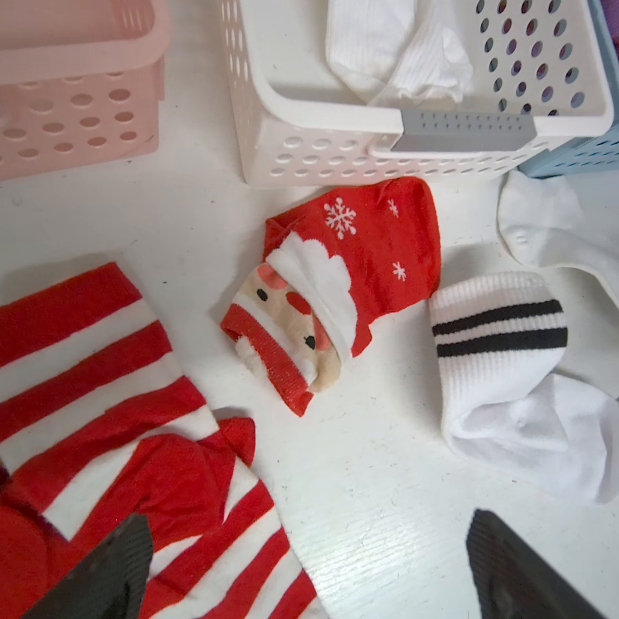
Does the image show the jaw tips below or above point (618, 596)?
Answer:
In the image, the jaw tips are above point (618, 596).
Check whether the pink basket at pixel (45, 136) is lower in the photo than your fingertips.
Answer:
No.
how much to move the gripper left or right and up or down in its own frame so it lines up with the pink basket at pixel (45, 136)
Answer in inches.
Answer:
The sideways and vertical offset from the gripper's axis to the pink basket at pixel (45, 136) is 5 inches to the left and 3 inches up.
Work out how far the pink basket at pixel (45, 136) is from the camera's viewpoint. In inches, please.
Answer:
The z-distance from the camera to the pink basket at pixel (45, 136) is 6 inches.
